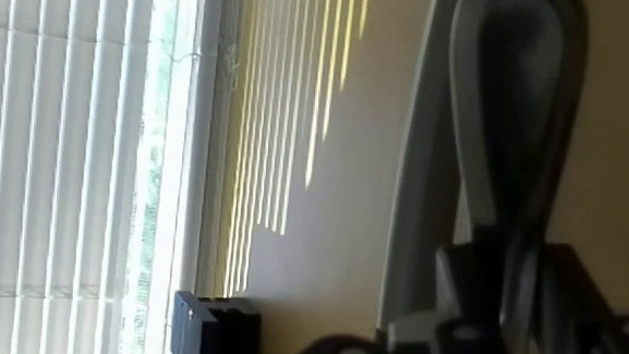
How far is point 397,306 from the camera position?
0.276m

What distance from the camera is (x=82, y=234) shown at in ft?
2.137

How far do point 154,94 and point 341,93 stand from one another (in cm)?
27.4

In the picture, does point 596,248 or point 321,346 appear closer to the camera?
point 321,346

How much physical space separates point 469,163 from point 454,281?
24 millimetres

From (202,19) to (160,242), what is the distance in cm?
18.5

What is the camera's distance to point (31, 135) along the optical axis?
0.631 m

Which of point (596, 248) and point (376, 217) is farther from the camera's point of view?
point (376, 217)

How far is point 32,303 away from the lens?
0.646 metres

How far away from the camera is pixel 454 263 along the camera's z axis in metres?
0.157

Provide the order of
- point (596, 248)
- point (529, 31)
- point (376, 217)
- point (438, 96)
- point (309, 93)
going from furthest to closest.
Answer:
point (309, 93), point (376, 217), point (438, 96), point (596, 248), point (529, 31)

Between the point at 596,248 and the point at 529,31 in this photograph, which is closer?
the point at 529,31

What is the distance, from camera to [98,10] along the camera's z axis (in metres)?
0.636

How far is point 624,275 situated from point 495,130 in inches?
3.34

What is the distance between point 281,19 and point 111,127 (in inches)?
7.56

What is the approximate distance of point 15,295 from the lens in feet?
2.104

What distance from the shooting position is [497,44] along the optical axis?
151 millimetres

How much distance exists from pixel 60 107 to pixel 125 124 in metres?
0.050

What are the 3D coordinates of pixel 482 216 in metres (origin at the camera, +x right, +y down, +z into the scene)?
(0.034, 0.008, 0.157)

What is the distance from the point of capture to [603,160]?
226 millimetres

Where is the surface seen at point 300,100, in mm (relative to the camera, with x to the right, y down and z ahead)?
(-8, -46, 488)

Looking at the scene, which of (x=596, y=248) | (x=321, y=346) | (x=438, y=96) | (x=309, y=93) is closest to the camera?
(x=321, y=346)

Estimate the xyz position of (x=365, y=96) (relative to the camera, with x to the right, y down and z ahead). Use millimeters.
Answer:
(26, -40, 394)
